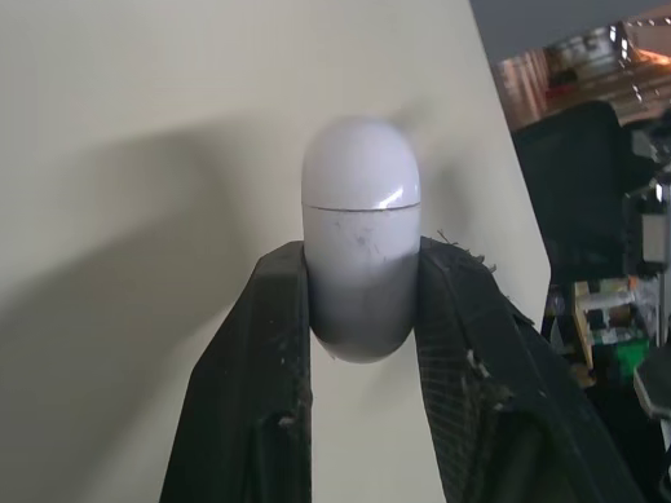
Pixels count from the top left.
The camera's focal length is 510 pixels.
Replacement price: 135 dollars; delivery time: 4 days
Q: The closed earbud case seen at column 360, row 232 width, in centimetres?
A: About 1.9 cm
Q: The closed earbud case seen at column 360, row 232 — how long is it, in centimetres?
A: About 4.2 cm
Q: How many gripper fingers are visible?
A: Two fingers.
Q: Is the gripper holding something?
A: Yes, it is.
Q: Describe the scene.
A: Two dark gripper fingers hold a smooth, white, rounded object with a thin seam around it. Below is a pale, plain surface with soft shadows. Cluttered, blurry items are visible beyond its edge on the right.
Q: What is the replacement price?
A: The replacement price is 135 dollars.
